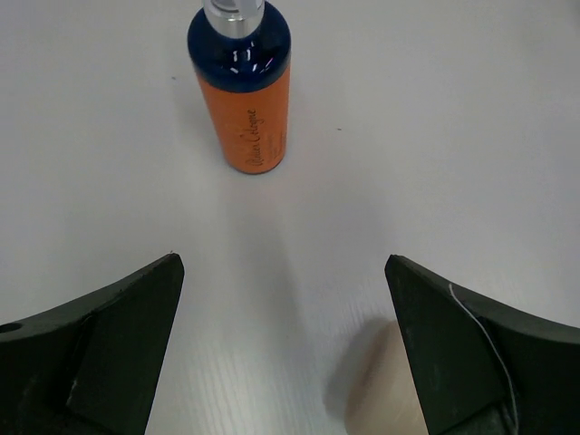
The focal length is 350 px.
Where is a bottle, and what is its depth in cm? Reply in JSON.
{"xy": [238, 38], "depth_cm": 16.8}
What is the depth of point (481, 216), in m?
0.306
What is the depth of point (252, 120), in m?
0.214
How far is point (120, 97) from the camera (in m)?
0.320
